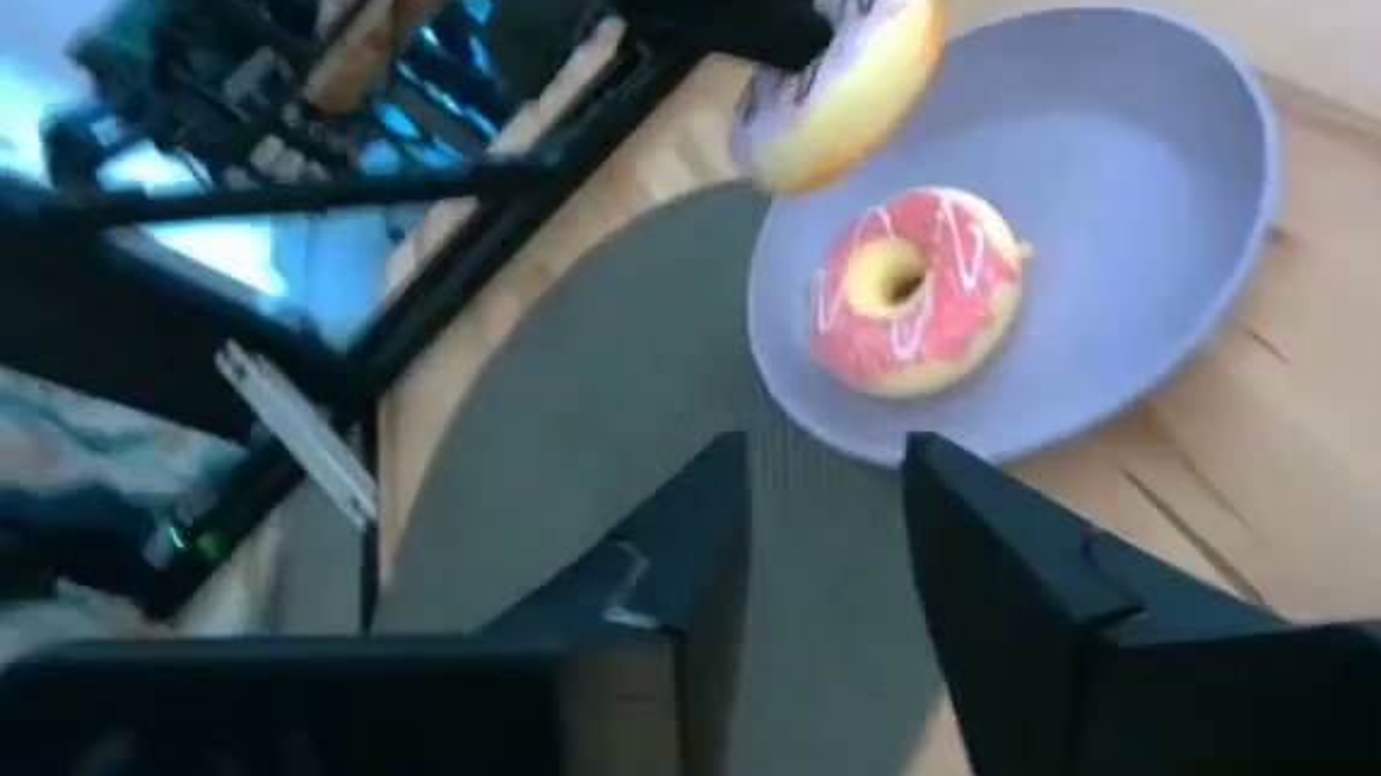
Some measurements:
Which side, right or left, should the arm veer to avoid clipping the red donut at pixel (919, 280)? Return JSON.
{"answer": "left"}
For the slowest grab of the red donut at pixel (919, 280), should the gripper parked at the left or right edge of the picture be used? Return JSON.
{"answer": "left"}
